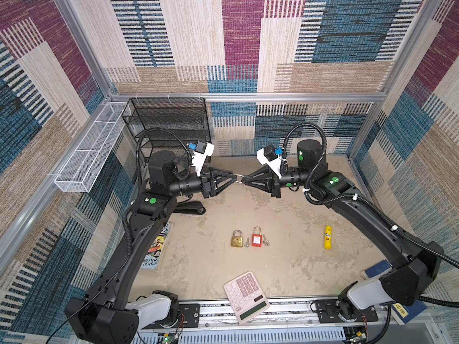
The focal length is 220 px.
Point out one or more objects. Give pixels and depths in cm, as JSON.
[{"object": "red safety padlock", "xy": [256, 237], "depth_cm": 90.5}, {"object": "brass padlock", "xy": [236, 241], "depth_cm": 90.2}, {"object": "white wire mesh basket", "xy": [93, 152], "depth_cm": 77.7}, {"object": "pink calculator", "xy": [247, 300], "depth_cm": 75.7}, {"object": "black stapler", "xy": [201, 210], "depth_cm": 100.1}]
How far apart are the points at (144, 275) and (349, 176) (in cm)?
106.8
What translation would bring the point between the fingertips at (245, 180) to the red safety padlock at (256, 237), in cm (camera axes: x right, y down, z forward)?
5.5, 23.9, 26.0
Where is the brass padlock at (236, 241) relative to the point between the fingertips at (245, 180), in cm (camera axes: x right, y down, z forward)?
-2.8, 25.4, 25.7
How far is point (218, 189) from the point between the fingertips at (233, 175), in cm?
6.9
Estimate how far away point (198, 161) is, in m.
0.571
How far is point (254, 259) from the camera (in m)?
0.876
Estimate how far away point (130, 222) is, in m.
0.472
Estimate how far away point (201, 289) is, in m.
0.798
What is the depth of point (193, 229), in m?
0.959
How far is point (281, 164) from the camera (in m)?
0.571
